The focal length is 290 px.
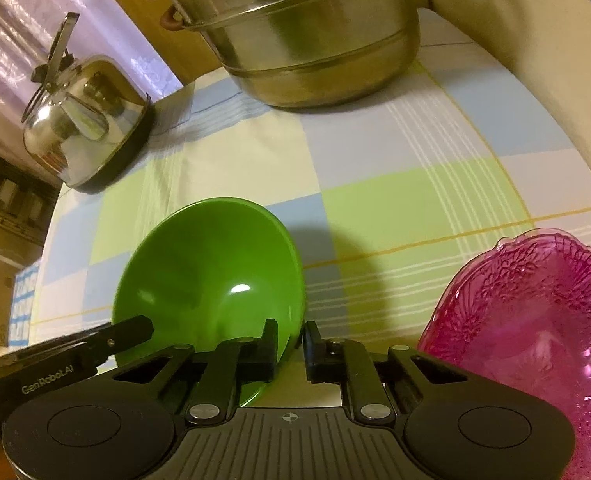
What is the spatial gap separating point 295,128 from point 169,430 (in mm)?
321

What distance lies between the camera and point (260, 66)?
0.878ft

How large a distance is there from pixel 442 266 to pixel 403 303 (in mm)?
42

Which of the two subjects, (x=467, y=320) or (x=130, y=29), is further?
(x=130, y=29)

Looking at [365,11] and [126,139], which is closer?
[365,11]

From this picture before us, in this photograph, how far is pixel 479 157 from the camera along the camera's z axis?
229mm

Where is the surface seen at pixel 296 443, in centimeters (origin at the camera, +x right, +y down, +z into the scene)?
(0.0, 3.8, 4.5)

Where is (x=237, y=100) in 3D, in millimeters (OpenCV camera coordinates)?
(-84, -205, 388)

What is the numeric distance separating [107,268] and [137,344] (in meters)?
0.245

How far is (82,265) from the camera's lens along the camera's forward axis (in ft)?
1.186

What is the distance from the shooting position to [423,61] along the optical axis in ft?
1.005

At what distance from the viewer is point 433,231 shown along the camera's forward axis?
8.54 inches

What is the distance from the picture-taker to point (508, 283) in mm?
146

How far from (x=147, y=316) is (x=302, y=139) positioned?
23.4cm

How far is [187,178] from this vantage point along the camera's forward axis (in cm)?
34.9

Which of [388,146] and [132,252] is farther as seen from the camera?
[132,252]

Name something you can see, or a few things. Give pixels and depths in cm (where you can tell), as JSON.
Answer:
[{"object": "steel kettle", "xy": [84, 132], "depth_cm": 32.1}, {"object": "pink patterned glass dish", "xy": [533, 326]}]

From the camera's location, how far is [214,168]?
0.336 meters
